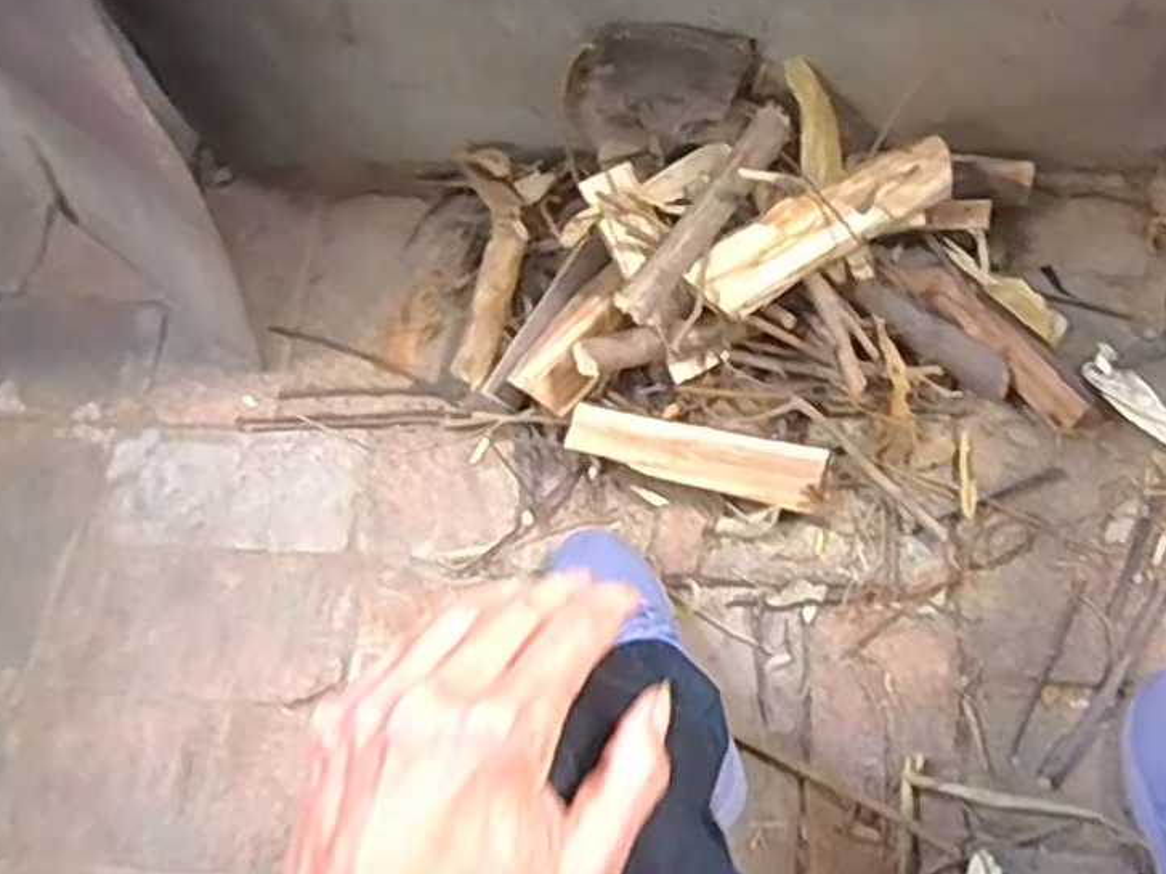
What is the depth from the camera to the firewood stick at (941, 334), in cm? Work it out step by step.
Edges: (854, 289), (1009, 389)
Real span parallel to the image plane ≈ 15.0 cm
Span in pixels = √((1009 − 854)² + (389 − 289)²) = 184 px
Focal length ≈ 1060 px
Distance from the camera = focal length × real span ÷ span in pixels = 1060 × 15.0 ÷ 184 = 86.4 cm
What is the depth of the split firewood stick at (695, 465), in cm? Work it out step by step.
Edges: (564, 434), (823, 483)
Real span parallel to the image plane ≈ 20.9 cm
Span in pixels = √((823 − 564)² + (483 − 434)²) = 264 px
Distance from the camera = focal length × real span ÷ span in pixels = 1060 × 20.9 ÷ 264 = 83.9 cm
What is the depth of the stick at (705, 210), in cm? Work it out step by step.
Edges: (789, 118), (633, 323)
Real span parallel to the image plane ≈ 19.8 cm
Span in pixels = √((789 − 633)² + (323 − 118)²) = 258 px
Distance from the camera = focal length × real span ÷ span in pixels = 1060 × 19.8 ÷ 258 = 81.3 cm
